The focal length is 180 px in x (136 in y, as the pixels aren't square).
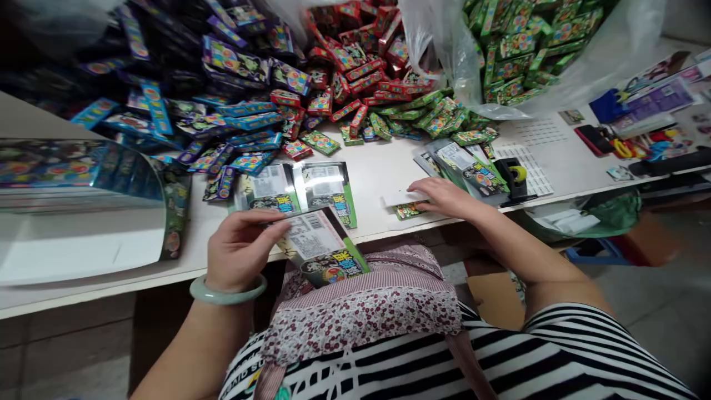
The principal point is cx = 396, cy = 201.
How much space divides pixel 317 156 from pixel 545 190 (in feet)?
1.997

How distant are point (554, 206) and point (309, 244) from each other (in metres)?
0.782

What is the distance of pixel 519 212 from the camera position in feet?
1.734

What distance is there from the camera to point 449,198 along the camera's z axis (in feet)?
0.997

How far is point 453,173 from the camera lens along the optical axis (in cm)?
42.2

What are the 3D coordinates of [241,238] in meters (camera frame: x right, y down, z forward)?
(-0.175, 0.055, 0.202)

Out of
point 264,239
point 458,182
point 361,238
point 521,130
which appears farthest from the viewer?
point 521,130

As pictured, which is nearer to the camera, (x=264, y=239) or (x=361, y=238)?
(x=264, y=239)

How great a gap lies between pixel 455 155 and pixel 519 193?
0.199 metres

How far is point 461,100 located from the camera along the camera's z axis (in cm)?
38.4

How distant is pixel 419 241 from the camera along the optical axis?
1.740 ft

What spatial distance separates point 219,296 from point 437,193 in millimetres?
320

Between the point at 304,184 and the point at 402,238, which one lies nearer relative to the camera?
the point at 304,184

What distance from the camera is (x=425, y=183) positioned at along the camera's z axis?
1.055 ft

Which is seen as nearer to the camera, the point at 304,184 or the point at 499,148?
the point at 304,184

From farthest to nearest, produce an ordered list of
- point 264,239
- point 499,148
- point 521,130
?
point 521,130
point 499,148
point 264,239

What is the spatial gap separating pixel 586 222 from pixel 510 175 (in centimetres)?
47.5

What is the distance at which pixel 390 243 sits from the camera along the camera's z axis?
17.83 inches

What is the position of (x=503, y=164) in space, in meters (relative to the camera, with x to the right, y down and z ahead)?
(0.255, -0.118, 0.429)

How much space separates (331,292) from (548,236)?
64.2cm

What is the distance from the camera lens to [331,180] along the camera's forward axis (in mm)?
380

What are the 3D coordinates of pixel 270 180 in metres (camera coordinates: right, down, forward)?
(-0.250, -0.055, 0.352)

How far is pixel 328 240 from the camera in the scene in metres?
0.246
